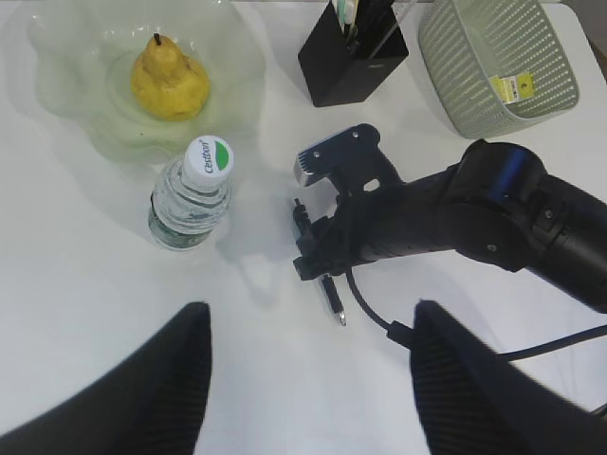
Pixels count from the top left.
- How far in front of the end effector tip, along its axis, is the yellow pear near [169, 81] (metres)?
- Still 0.351 metres.
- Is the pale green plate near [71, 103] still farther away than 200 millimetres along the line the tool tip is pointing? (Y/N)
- Y.
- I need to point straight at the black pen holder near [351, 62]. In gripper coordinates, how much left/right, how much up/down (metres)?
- You'd move 0.043 metres to the right and 0.044 metres up.
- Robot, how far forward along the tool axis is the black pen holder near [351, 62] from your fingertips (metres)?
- 0.404 metres or so.
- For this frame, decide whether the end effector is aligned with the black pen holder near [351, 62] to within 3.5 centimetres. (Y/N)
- N.
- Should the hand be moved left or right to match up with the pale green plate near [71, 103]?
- Confirmed: left.
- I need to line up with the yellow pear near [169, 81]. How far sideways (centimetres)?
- Looks like 13.1 centimetres to the left.
